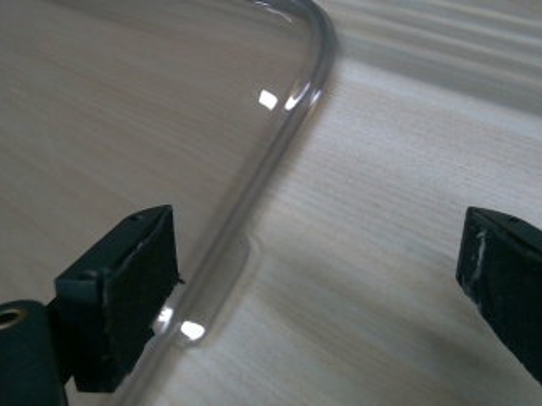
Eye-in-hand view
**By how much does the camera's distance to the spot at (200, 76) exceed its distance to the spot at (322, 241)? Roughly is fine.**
4 centimeters

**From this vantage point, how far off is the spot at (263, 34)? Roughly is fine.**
16 centimeters

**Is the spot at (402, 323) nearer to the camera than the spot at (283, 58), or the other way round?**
the spot at (402, 323)

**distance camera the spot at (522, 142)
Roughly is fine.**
11 centimeters

